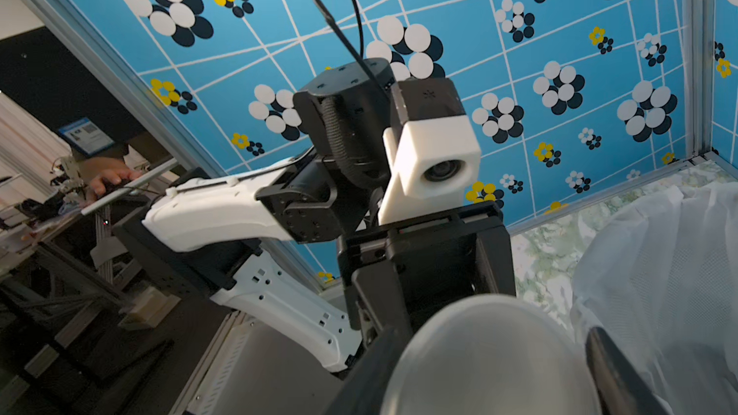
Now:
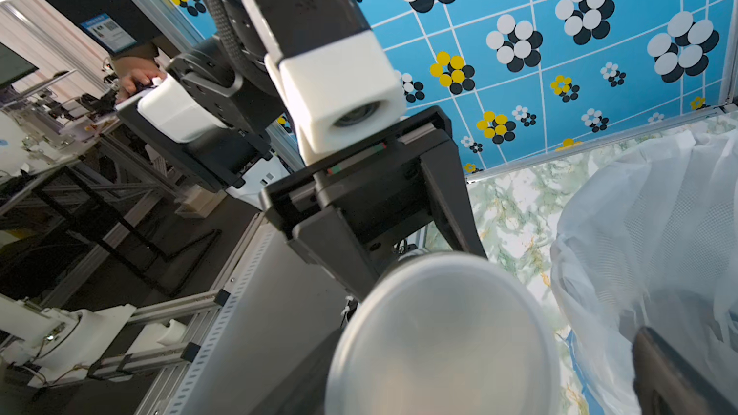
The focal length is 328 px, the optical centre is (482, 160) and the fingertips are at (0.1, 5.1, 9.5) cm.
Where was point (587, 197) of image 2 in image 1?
[596, 257]
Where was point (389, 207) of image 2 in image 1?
[429, 285]
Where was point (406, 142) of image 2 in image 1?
[466, 222]
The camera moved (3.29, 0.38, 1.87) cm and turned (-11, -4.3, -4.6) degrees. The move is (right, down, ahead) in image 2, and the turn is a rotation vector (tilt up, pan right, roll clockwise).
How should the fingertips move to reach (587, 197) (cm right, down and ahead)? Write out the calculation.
In image 1: (596, 257)
Lens distortion: small
Corrected for the turn = (596, 257) rotated by (11, 4.3, 4.6) degrees = (614, 203)
Disparity in x = 614 − 587 = 27 px
Pixels from centre = 614 − 482 = 132 px
Depth = (focal length × move right − pixels from centre × move ahead) ÷ disparity = (328 × 3.29 − 132 × 1.87) ÷ 27 = (1079.12 − 246.84) ÷ 27 = 832.28 ÷ 27 = 30.8 cm
Right of the camera ≈ 9.8 cm
Down from the camera ≈ 3.3 cm
Offset = (right, down, depth) − fingertips = (9.8, 3.3, 30.8) − (0.1, 5.1, 9.5) = (9.7, -1.8, 21.3) cm
Between the fingers? no
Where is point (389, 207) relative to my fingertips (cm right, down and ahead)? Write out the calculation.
In image 1: (429, 285)
Lens distortion: small
Corrected for the turn = (429, 285) rotated by (11, 4.3, 4.6) degrees = (449, 213)
Disparity in x = 449 − 389 = 60 px
Pixels from centre = 449 − 482 = -33 px
Depth = (focal length × move right − pixels from centre × move ahead) ÷ disparity = (328 × 3.29 − (-33) × 1.87) ÷ 60 = (1079.12 − (-61.71)) ÷ 60 = 1140.83 ÷ 60 = 19.0 cm
Right of the camera ≈ -5.5 cm
Down from the camera ≈ 2.6 cm
Offset = (right, down, depth) − fingertips = (-5.5, 2.6, 19.0) − (0.1, 5.1, 9.5) = (-5.6, -2.5, 9.5) cm
Between the fingers? no
